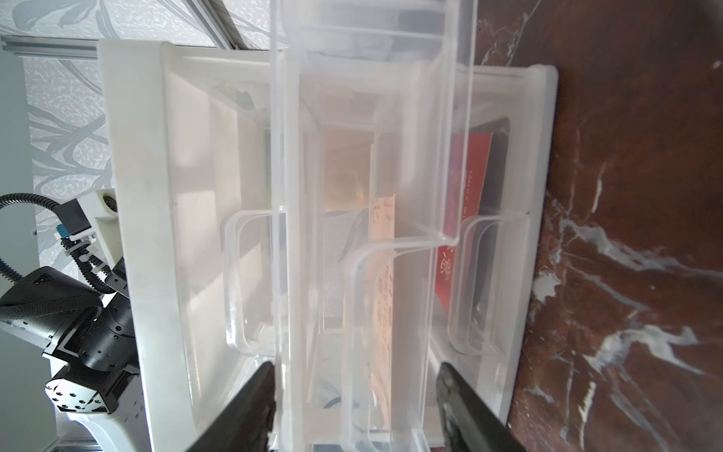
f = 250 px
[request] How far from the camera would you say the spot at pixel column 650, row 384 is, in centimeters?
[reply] 9.3cm.
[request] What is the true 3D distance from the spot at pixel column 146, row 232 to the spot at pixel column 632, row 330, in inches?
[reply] 8.9in.
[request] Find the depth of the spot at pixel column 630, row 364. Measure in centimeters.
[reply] 10.0cm.
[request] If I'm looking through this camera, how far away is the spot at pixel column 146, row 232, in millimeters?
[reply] 135mm.
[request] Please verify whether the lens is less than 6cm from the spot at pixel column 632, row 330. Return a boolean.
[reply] False
